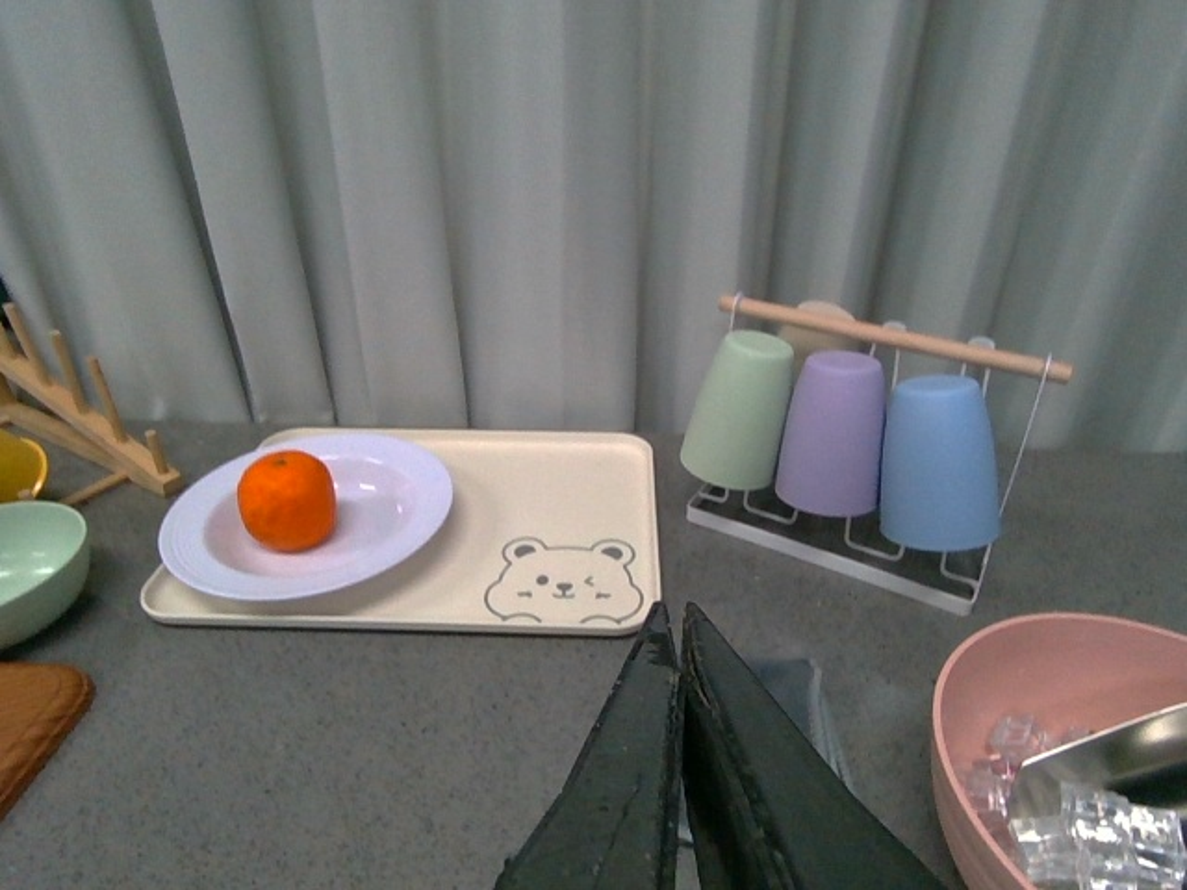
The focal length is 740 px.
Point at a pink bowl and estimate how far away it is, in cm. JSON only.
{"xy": [1069, 668], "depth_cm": 40.0}
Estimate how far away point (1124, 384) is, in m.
0.741
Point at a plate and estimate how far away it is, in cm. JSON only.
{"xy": [394, 486], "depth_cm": 66.9}
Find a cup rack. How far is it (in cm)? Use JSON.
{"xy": [850, 547], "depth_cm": 59.5}
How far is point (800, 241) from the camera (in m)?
0.706
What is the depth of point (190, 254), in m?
0.703
